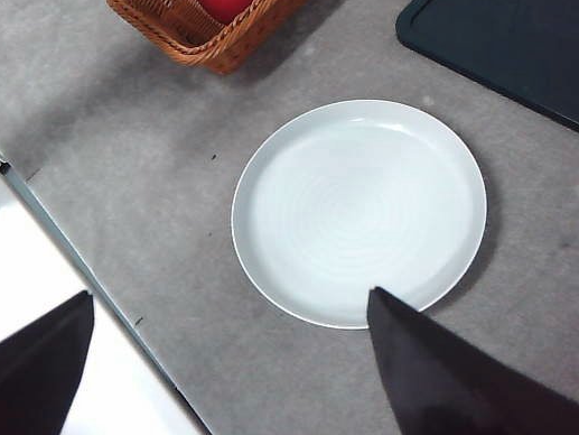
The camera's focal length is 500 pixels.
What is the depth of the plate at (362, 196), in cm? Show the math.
Physical span ≈ 18.4 cm
Edges: (236, 252), (479, 172)
Span in pixels = sqrt((479 - 236)^2 + (252 - 172)^2) = 256 px
Distance from the camera = focal length * physical span / span in pixels = 500 * 18.4 / 256 = 35.9 cm
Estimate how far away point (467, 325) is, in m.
0.33
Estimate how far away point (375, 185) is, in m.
0.39
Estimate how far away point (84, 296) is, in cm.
11.9
